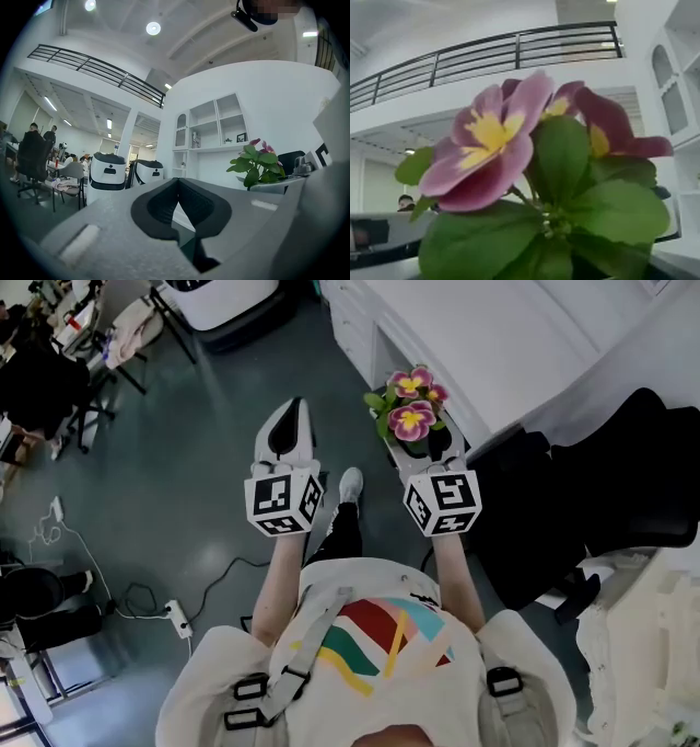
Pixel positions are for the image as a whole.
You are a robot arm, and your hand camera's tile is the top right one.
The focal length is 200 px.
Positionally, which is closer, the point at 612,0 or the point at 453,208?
the point at 453,208

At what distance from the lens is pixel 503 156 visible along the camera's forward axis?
0.067 m

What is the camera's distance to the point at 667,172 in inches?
58.96

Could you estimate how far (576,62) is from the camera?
8.258 feet

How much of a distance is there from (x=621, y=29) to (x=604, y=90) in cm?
97.3

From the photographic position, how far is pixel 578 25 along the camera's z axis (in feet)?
9.542

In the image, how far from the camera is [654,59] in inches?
39.13

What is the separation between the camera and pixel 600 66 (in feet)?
7.938

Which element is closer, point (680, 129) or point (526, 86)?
point (526, 86)

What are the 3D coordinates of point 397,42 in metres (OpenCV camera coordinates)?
(-2.896, -2.180, 4.038)

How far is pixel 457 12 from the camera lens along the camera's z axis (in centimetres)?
381.8

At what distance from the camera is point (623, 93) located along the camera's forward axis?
8.009ft

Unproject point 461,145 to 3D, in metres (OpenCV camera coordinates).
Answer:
(-0.027, 0.002, 0.083)

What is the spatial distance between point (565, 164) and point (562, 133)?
0.011 meters

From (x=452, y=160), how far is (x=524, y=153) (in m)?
0.030

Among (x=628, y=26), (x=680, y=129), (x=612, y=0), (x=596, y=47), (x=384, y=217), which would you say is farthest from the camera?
(x=612, y=0)

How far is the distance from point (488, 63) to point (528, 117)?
3.317m

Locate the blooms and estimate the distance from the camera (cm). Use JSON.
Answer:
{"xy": [491, 133], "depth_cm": 7.9}
